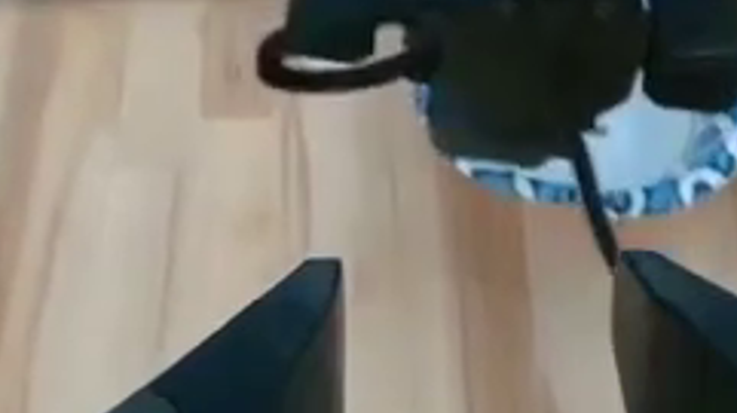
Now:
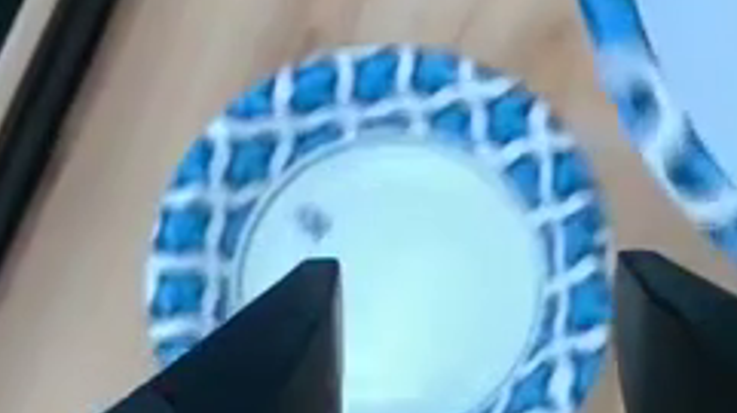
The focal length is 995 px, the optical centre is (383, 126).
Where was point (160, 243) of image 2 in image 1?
out of view
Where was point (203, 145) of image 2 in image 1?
out of view
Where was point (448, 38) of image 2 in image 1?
out of view
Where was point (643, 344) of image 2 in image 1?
on the gripper
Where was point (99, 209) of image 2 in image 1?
out of view
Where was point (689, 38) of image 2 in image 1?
out of view
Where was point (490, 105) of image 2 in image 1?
out of view
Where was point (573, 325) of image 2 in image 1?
out of view
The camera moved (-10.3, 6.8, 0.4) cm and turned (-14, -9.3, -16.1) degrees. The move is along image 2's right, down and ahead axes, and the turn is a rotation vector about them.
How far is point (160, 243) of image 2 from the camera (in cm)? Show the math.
In image 1: out of view, so can't triangulate
Estimated depth ≈ 41.1 cm
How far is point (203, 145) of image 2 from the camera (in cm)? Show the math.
In image 1: out of view, so can't triangulate
Estimated depth ≈ 42.2 cm
